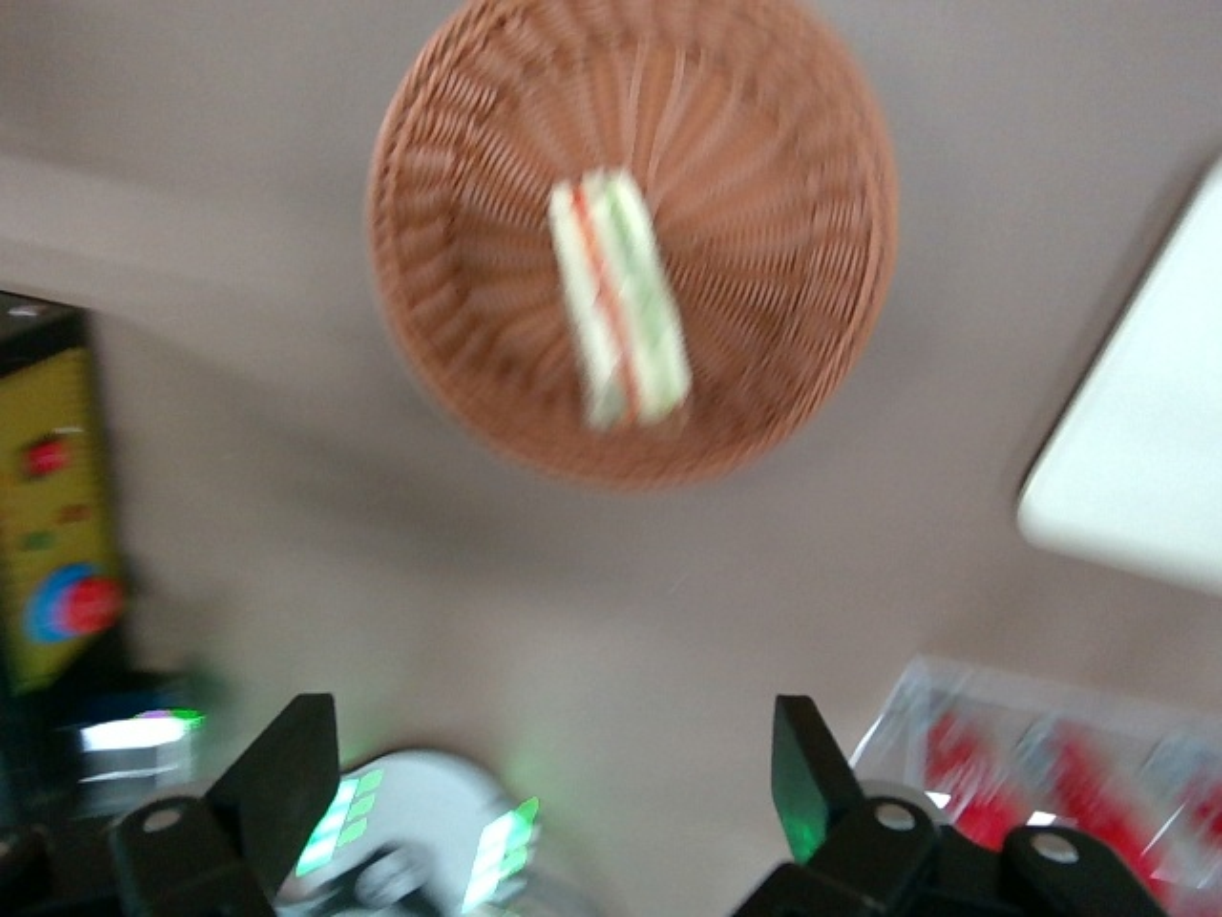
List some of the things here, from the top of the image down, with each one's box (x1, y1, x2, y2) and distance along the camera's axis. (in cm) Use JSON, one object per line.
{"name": "brown wicker basket", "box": [369, 0, 897, 487], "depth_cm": 42.6}
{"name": "yellow black control box", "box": [0, 292, 124, 820], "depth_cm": 52.2}

